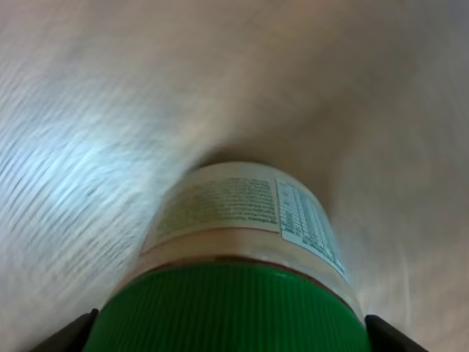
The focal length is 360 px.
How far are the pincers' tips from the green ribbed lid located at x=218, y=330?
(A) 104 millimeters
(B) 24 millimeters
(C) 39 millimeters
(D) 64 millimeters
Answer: C
